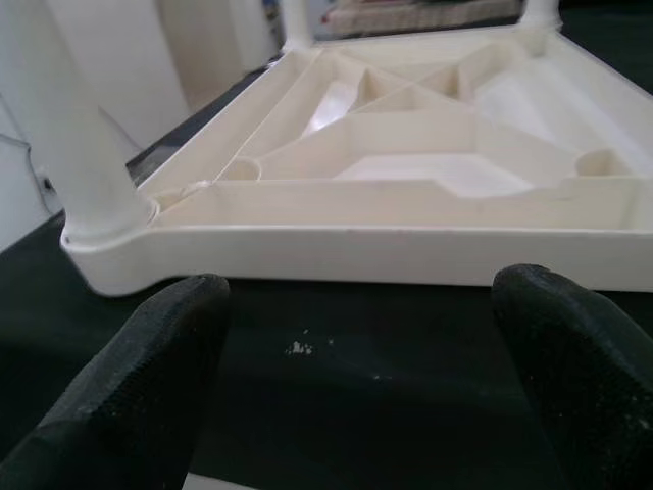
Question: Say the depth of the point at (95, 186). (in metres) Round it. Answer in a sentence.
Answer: The camera is 0.19 m from the point at (95, 186).

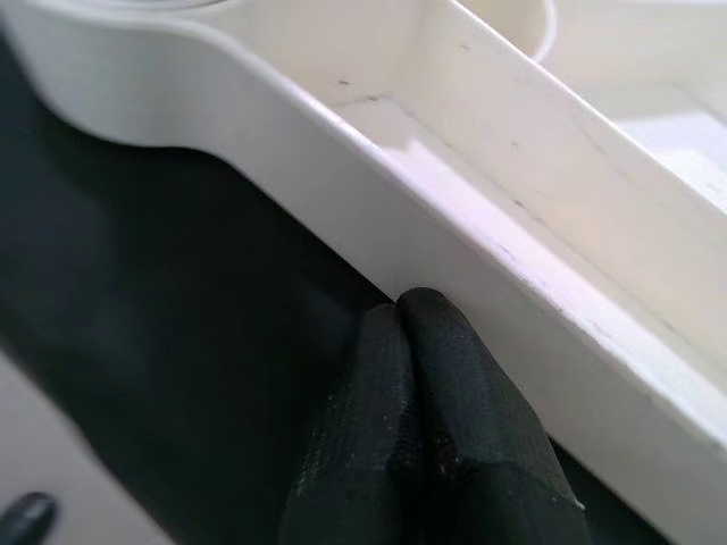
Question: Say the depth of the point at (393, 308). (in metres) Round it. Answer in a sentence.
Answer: The camera is 0.08 m from the point at (393, 308).

